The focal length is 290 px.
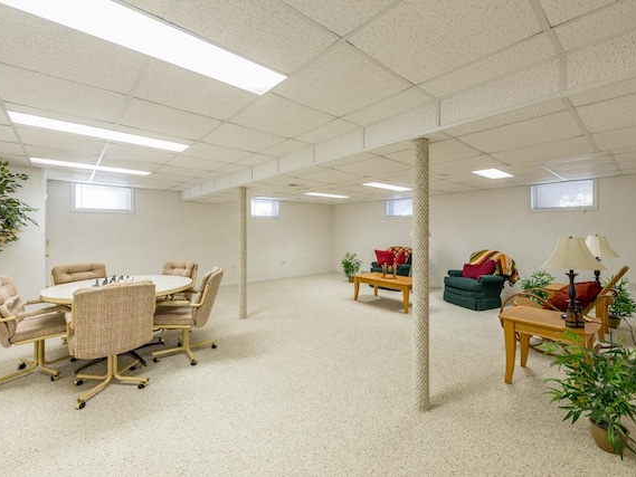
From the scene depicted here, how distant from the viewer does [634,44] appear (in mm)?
1499

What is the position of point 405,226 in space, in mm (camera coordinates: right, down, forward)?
(2311, -327, 7852)

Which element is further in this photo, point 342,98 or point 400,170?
point 400,170

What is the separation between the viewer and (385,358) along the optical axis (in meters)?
3.27

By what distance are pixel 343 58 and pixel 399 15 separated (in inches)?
15.4

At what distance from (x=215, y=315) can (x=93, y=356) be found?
249cm

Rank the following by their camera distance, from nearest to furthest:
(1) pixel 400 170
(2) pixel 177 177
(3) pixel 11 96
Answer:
1. (3) pixel 11 96
2. (1) pixel 400 170
3. (2) pixel 177 177

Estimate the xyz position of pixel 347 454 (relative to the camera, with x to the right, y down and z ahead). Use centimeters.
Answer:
(18, 136, 185)

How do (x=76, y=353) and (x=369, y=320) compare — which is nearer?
(x=76, y=353)

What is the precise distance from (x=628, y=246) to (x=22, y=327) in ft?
26.3

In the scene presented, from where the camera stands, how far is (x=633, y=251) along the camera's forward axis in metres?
4.79

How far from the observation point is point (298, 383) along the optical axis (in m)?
2.70

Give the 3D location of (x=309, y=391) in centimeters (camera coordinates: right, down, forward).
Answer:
(-8, 135, 257)

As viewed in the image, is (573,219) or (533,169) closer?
(533,169)

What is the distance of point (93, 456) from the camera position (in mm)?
1774

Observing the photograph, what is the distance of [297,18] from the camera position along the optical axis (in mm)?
1353

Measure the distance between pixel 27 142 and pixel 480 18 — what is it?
14.1 feet

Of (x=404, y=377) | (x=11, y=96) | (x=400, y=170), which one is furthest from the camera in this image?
(x=400, y=170)

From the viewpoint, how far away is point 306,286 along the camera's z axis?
7.42 meters

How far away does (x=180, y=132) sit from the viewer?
2.83 m

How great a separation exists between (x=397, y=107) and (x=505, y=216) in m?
4.97

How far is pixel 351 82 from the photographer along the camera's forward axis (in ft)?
6.31

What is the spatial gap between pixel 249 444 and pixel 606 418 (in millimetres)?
2197
